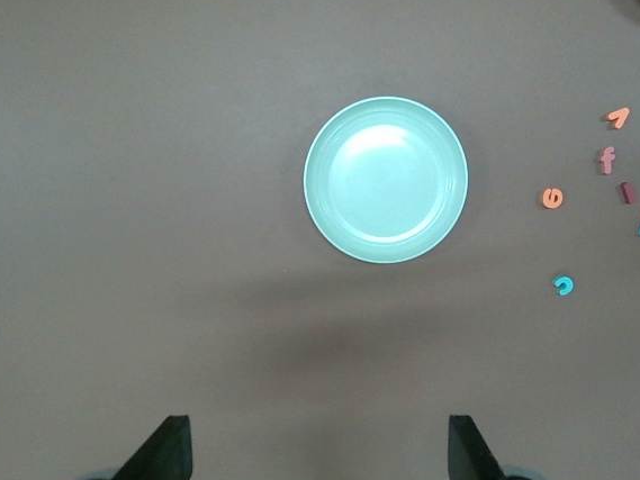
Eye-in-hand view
Q: Tell me how far the end effector's fingertips are from the round pale mint-green plate located at (x=386, y=165). Answer in cm. Leave out the unit.
A: 41.7
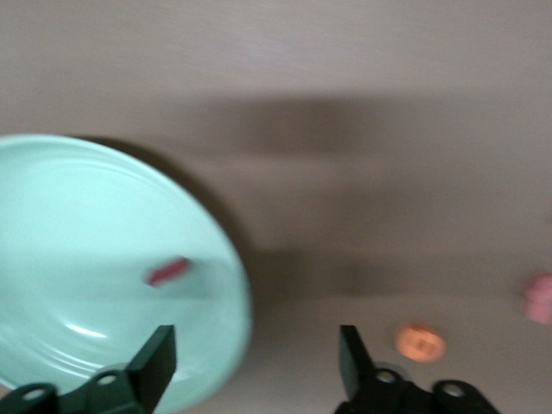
Q: Tell me how far the end effector's fingertips are from the round pale mint-green plate located at (x=92, y=219). Answer in cm. Leave out the unit.
A: 12.1
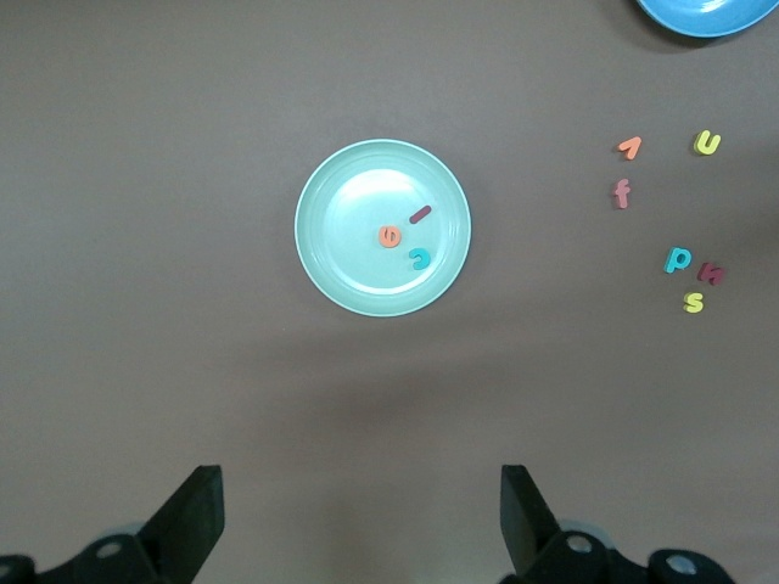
Q: Tell me how far the end effector's fingertips are from the round pale mint-green plate located at (x=377, y=183). Answer in cm. Leave out the unit.
A: 41.9
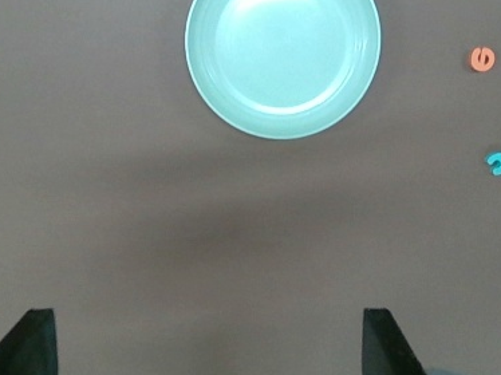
Q: Tell me how far the end effector's fingertips are from the round pale mint-green plate located at (x=283, y=24). Answer in cm. Leave out the unit.
A: 41.1
